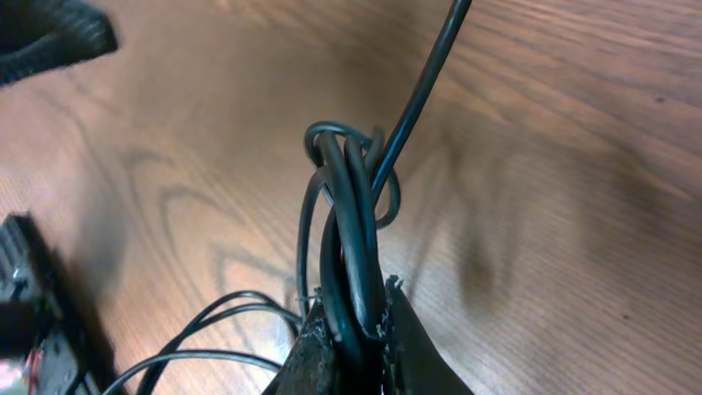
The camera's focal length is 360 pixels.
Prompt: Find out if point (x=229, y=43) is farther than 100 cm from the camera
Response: no

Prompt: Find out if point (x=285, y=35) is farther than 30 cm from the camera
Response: yes

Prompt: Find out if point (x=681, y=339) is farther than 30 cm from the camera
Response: no

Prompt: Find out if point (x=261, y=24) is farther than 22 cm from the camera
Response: yes

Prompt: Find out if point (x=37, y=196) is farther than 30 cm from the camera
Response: yes

